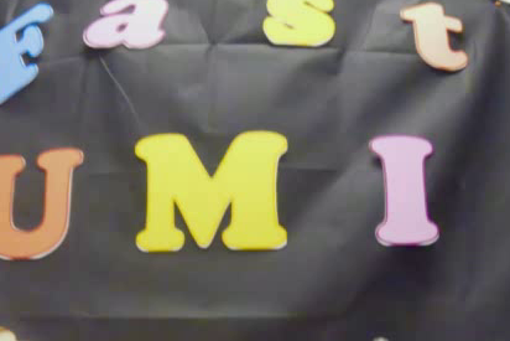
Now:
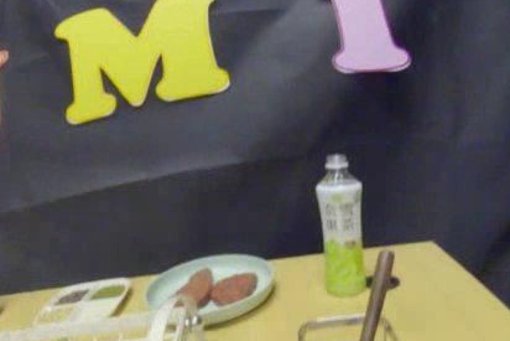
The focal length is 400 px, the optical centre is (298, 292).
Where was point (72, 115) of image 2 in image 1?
[142, 242]
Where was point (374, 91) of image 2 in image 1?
[404, 258]
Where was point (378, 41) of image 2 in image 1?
[415, 214]
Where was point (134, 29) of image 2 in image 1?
[209, 167]
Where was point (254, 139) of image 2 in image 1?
[300, 295]
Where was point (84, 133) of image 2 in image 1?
[151, 260]
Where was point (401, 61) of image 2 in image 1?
[431, 235]
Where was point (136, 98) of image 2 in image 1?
[203, 240]
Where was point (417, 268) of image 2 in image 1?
out of view
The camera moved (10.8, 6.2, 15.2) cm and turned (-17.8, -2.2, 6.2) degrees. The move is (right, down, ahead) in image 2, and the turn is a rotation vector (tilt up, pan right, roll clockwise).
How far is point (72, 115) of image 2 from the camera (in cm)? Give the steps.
Same point in image 1: (142, 242)
Lens distortion: too large to triangulate
Estimated depth: about 62.6 cm
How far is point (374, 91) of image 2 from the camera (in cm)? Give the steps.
Same point in image 1: (404, 258)
Lens distortion: too large to triangulate
Estimated depth: about 67.6 cm
